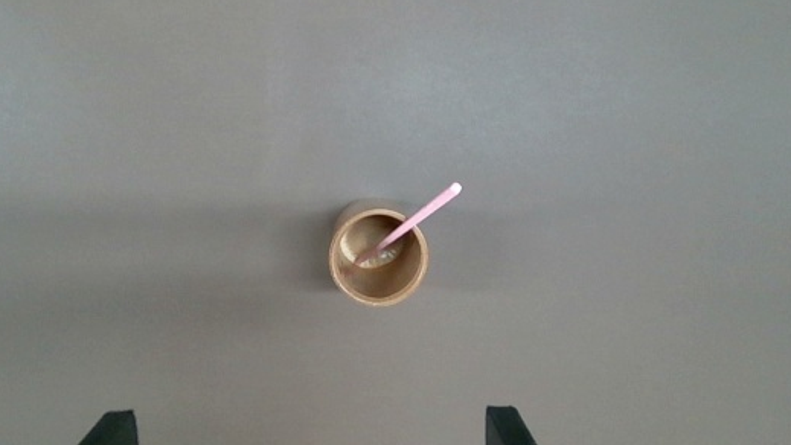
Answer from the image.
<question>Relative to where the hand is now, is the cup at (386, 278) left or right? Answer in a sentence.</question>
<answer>Relative to the end effector, the cup at (386, 278) falls on the right.</answer>
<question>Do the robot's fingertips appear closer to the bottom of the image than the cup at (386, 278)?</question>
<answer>Yes.</answer>
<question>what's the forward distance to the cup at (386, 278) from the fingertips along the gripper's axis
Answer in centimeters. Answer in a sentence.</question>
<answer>Counting only the direction the gripper points, the cup at (386, 278) is ahead of the jaw tips by 39.1 cm.</answer>
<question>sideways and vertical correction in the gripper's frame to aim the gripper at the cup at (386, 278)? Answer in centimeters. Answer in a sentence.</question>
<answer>Aligning the claw with the cup at (386, 278) in the tool frame takes 4.8 cm to the right and 5.6 cm down.</answer>
